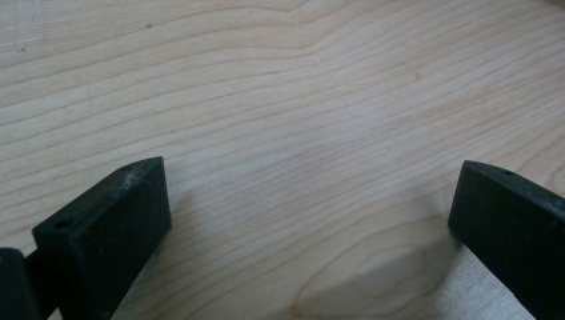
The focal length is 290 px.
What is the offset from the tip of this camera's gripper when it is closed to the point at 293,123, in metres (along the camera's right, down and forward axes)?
(-0.005, -0.022, 0.000)

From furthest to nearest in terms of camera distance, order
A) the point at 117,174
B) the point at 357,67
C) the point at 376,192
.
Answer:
the point at 357,67, the point at 376,192, the point at 117,174

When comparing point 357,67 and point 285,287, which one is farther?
point 357,67

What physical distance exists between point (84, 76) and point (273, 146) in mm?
88

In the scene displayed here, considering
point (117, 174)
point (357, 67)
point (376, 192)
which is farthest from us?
point (357, 67)

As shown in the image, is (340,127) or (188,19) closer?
(340,127)

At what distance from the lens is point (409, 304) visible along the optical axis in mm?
88

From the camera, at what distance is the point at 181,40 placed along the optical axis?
13.1 cm

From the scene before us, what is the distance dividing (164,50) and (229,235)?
8.9cm

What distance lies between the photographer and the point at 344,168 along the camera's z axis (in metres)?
0.11

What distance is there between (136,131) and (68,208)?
5.7 cm

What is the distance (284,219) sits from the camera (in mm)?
98

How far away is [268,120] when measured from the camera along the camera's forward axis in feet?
0.37

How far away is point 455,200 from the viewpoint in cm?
8.9

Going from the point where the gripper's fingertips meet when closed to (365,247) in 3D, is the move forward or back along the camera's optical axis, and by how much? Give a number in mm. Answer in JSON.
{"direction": "back", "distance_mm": 19}

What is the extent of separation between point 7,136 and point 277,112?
105mm

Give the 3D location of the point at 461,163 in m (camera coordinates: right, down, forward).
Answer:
(0.066, 0.001, 0.107)

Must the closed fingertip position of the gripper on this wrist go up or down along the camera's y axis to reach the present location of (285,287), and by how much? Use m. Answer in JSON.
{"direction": "down", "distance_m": 0.032}

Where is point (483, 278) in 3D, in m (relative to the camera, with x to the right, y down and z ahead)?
(0.063, 0.037, 0.091)

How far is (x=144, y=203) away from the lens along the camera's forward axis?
0.07m

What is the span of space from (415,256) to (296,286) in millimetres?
40

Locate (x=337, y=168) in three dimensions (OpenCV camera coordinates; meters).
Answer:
(0.020, 0.003, 0.106)

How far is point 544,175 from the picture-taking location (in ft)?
0.34

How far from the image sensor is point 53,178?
10.4 centimetres

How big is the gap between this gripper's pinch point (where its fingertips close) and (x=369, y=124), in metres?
0.03

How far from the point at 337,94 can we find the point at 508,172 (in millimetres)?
67
